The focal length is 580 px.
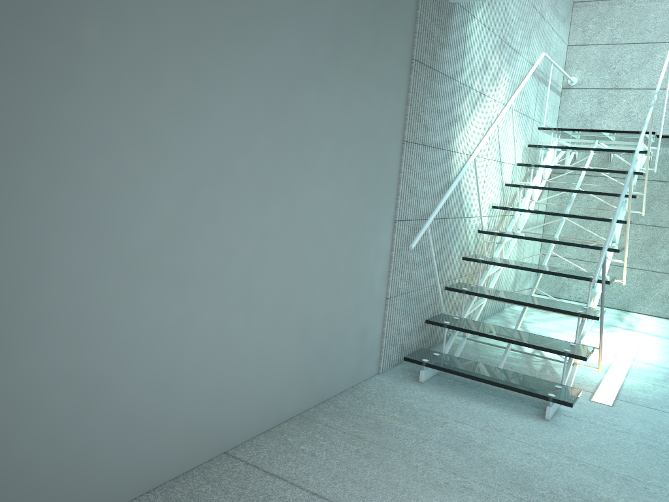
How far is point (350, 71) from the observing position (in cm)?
243

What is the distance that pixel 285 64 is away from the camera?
2.06 m

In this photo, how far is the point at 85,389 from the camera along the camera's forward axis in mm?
1546

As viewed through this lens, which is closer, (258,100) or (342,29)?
(258,100)

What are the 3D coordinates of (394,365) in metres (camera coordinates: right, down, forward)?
(0.33, 0.74, 3.17)

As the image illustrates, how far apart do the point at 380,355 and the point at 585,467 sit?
1119 millimetres

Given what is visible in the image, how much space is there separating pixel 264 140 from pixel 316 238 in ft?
1.72

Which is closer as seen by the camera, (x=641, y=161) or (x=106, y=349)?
(x=106, y=349)

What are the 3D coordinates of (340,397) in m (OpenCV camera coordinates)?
(0.03, 0.77, 2.66)

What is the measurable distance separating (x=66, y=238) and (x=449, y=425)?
1755mm

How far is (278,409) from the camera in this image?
232 cm

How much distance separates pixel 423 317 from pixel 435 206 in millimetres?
661

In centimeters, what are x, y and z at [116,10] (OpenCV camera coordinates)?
(-55, -56, 147)

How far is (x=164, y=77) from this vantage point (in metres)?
1.62

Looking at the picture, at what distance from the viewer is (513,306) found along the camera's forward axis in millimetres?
5063

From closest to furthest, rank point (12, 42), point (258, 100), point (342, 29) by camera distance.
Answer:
point (12, 42) → point (258, 100) → point (342, 29)

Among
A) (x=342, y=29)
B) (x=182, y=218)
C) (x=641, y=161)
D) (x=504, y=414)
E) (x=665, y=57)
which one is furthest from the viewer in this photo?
(x=665, y=57)

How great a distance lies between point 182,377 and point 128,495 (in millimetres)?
366

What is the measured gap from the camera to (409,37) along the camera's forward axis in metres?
2.83

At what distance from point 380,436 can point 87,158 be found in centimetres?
154

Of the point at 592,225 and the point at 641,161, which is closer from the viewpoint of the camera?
the point at 641,161

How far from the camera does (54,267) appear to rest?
1.42 m

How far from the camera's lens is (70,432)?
1523 millimetres
